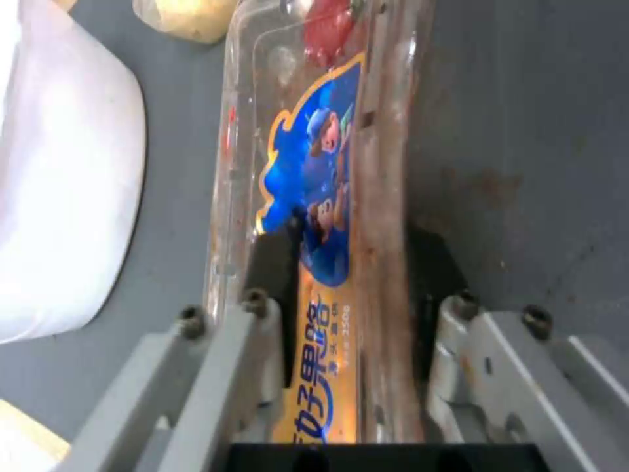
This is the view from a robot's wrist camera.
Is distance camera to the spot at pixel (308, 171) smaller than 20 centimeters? yes
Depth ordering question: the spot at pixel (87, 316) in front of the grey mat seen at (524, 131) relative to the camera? no
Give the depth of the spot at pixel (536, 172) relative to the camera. 10.1 centimeters
